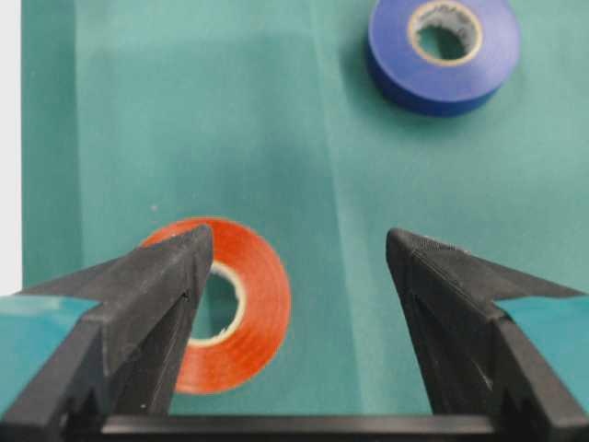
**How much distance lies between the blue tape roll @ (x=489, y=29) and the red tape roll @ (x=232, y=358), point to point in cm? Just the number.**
20.0

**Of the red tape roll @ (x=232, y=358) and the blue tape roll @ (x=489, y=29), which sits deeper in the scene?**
blue tape roll

